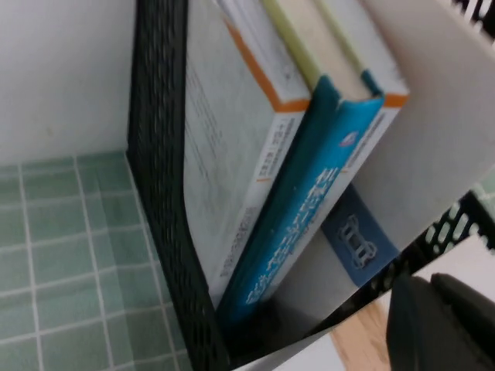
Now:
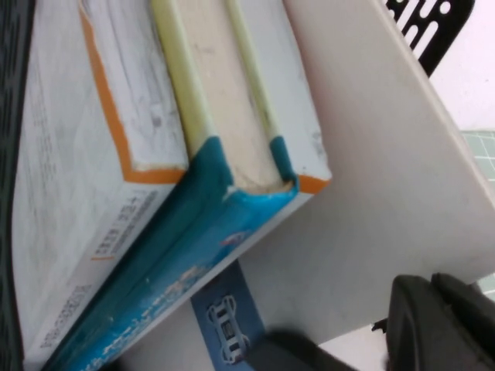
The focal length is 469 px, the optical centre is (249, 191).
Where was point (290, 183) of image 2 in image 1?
[378, 94]
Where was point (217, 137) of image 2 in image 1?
[326, 74]
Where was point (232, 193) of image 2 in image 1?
[341, 103]
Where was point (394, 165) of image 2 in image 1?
[453, 76]
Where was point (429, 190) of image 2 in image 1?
[481, 85]
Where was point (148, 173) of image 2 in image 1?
[288, 104]
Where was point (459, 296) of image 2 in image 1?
on the gripper
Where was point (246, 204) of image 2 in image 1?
[351, 110]
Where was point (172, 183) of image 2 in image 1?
[303, 111]
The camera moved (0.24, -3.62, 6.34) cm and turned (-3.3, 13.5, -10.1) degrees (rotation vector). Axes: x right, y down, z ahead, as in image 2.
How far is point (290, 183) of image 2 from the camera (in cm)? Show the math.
In image 1: (378, 94)
Lens distortion: small
Corrected for the turn = (378, 94) rotated by (3.3, -13.5, 10.1) degrees = (283, 84)
Parallax in y = 84 − 183 = -99 px
Pixels from centre = 84 − 191 = -107 px
Depth = (focal length × move down − pixels from centre × move ahead) ÷ parallax = (469 × (-3.62) − (-107) × 6.34) ÷ (-99) = (-1697.78 − (-678.38)) ÷ (-99) = -1019.4 ÷ (-99) = 10.3 cm
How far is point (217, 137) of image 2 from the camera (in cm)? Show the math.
In image 1: (326, 74)
Lens distortion: small
Corrected for the turn = (326, 74) rotated by (3.3, -13.5, 10.1) degrees = (237, 53)
Parallax in y = 53 − 137 = -84 px
Pixels from centre = 53 − 191 = -138 px
Depth = (focal length × move down − pixels from centre × move ahead) ÷ parallax = (469 × (-3.62) − (-138) × 6.34) ÷ (-84) = (-1697.78 − (-874.92)) ÷ (-84) = -822.86 ÷ (-84) = 9.8 cm
